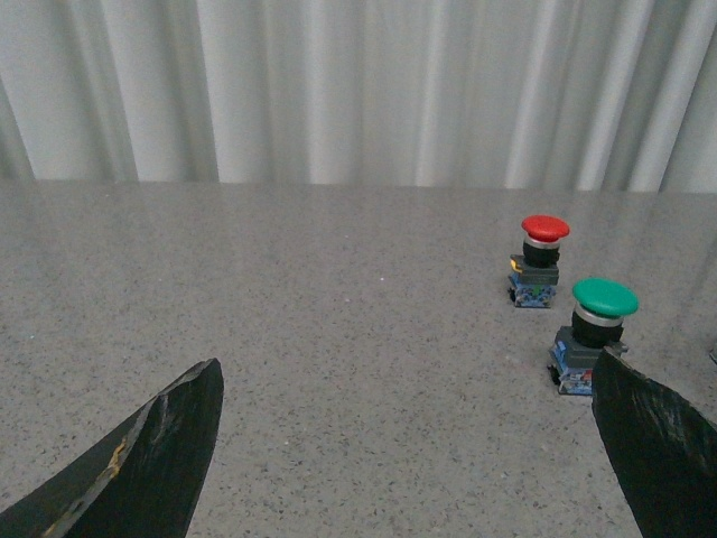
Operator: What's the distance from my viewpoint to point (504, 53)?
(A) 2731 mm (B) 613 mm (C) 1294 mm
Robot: (B)
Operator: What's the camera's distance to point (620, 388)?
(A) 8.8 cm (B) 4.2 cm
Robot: (A)
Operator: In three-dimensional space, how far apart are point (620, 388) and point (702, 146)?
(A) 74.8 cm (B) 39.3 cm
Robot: (A)
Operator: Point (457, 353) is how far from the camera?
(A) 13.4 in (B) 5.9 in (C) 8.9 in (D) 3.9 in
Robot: (A)
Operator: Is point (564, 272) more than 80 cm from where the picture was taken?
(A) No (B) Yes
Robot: (A)
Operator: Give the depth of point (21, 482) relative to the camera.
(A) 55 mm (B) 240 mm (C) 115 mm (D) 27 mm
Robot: (B)
